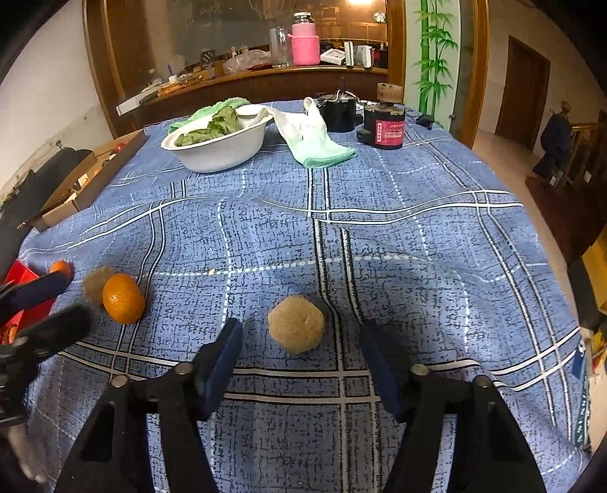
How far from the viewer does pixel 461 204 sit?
0.538 feet

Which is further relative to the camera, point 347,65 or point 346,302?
point 347,65

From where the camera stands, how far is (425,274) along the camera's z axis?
0.384ft

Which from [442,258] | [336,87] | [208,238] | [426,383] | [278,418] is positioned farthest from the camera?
[336,87]

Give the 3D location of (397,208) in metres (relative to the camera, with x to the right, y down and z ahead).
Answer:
(0.086, -0.047, 0.191)

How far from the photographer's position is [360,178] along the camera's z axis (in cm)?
22.0

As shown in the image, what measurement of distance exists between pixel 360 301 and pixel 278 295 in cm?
5.1

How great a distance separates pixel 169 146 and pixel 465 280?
0.330 meters

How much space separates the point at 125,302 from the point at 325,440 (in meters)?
0.146

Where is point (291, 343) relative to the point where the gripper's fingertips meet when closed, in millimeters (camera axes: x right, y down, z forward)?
(-5, 4, -18)

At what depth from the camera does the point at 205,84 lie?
56.7cm

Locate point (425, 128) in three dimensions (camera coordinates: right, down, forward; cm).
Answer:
(21.0, -22.3, 30.1)

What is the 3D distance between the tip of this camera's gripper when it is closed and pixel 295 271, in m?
0.033

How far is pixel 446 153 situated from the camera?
23.1cm

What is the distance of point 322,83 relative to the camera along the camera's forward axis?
51.9 centimetres

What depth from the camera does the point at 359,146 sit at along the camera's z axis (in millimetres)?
276

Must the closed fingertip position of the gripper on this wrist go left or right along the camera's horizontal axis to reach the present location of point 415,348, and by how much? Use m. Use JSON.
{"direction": "right", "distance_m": 0.056}

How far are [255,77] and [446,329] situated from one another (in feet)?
2.500

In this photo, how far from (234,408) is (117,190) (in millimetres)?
374

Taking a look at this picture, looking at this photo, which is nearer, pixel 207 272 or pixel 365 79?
pixel 207 272

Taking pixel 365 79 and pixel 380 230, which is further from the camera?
pixel 365 79

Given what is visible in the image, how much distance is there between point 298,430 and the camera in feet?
0.308

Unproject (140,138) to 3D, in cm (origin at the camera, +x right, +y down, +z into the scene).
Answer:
(-38.6, -29.7, 40.5)

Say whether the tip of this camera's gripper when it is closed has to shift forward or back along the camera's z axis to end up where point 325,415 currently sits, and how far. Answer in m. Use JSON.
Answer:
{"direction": "back", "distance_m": 0.031}

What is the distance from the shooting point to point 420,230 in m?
0.159

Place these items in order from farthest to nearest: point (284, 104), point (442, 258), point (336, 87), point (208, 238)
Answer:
point (336, 87) → point (284, 104) → point (208, 238) → point (442, 258)

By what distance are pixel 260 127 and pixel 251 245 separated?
16.0cm
